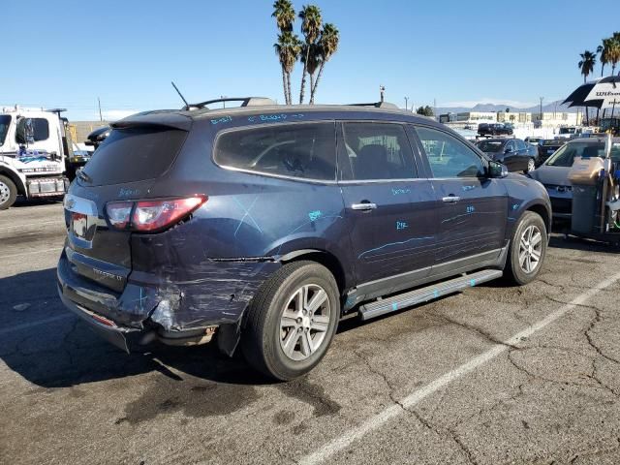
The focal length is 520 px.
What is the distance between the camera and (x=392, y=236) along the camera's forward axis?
4102mm

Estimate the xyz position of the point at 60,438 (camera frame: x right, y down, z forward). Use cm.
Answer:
(-142, 117, 298)

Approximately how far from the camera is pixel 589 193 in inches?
289

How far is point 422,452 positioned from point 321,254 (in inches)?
57.6

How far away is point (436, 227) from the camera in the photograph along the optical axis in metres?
4.48

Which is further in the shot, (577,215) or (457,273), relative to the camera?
(577,215)

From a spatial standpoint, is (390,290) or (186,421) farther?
(390,290)

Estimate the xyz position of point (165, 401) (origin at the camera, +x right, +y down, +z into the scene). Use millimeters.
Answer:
(-931, 1087, 3367)

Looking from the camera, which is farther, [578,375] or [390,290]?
[390,290]

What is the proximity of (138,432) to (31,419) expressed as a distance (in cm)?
73

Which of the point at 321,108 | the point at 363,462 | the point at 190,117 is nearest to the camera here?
the point at 363,462

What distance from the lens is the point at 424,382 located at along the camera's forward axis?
11.6 feet

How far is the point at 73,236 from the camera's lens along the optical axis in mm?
3738

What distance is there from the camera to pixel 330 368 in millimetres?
3787

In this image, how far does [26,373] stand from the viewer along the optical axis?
383 centimetres

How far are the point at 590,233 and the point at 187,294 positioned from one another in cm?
645

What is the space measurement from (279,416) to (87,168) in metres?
2.27

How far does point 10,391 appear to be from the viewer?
356 cm

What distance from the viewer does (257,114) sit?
11.9ft

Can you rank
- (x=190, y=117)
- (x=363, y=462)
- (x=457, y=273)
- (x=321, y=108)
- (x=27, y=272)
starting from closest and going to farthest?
(x=363, y=462), (x=190, y=117), (x=321, y=108), (x=457, y=273), (x=27, y=272)

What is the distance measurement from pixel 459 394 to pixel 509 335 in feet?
3.95

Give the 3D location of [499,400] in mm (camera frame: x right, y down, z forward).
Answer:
(1186, 1053, 3279)

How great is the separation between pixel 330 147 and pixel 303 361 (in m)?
1.57
